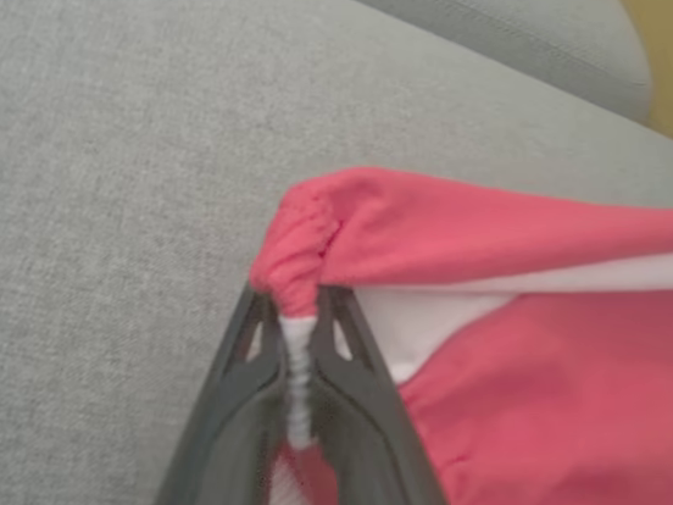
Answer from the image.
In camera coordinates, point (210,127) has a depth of 20 centimetres.
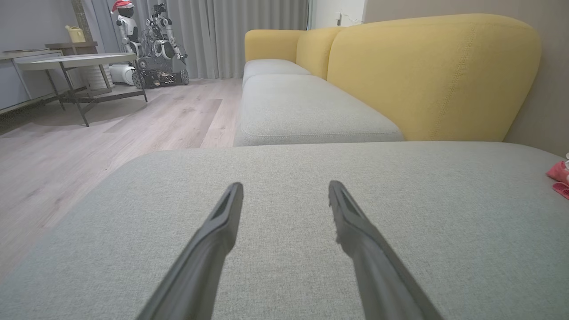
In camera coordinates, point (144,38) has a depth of 287 centimetres.
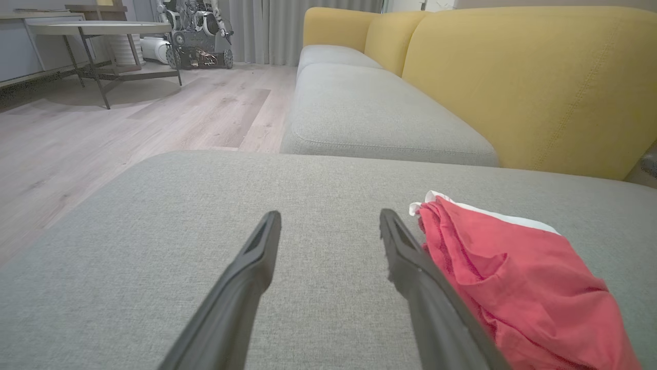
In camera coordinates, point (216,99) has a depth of 185 centimetres.
